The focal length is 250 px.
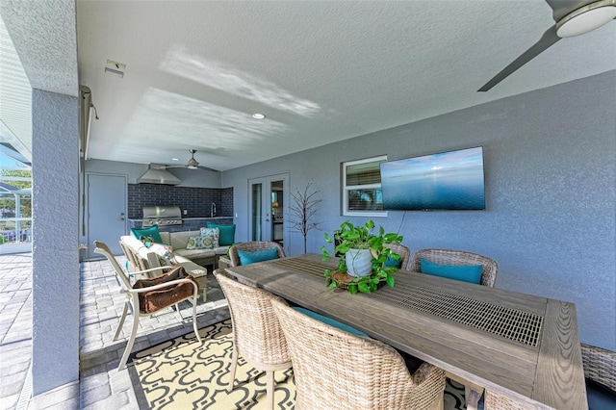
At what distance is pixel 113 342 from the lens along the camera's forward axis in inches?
92.1

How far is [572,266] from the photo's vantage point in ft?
7.44

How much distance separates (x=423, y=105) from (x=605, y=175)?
1671 millimetres

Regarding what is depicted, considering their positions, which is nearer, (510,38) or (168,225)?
(510,38)

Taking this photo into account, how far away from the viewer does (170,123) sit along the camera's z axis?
3.37 m

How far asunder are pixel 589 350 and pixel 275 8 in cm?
229

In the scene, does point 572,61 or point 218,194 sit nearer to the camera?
point 572,61

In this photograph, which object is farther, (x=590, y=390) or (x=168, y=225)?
(x=168, y=225)

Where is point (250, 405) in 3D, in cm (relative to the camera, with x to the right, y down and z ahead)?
(-37, 131, 161)

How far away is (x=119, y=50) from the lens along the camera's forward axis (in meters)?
1.79

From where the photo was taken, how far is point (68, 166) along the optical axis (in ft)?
5.62

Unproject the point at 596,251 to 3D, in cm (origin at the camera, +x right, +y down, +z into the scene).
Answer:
(254, 41, 216)

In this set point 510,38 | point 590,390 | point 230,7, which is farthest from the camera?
point 510,38

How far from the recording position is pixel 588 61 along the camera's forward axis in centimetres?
193

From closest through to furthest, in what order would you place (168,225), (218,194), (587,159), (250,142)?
(587,159), (250,142), (168,225), (218,194)

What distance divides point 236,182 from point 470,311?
6.60 m

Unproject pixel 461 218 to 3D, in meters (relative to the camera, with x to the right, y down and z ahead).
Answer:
(1.82, 0.17, 2.91)

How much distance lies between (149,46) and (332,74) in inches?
54.6

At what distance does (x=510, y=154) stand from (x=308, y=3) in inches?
99.1

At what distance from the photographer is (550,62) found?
1944mm

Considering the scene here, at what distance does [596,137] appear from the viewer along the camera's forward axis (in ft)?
7.06

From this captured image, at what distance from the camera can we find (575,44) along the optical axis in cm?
174

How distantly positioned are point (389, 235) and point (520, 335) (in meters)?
0.73
